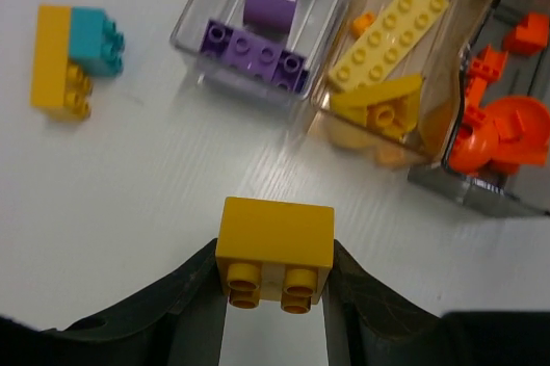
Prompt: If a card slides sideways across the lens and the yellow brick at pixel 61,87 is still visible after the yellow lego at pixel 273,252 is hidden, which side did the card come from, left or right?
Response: right

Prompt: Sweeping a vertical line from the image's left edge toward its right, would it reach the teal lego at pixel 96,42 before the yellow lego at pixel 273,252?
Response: yes

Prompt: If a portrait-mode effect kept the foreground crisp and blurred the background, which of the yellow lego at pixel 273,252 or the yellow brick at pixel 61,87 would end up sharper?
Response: the yellow lego

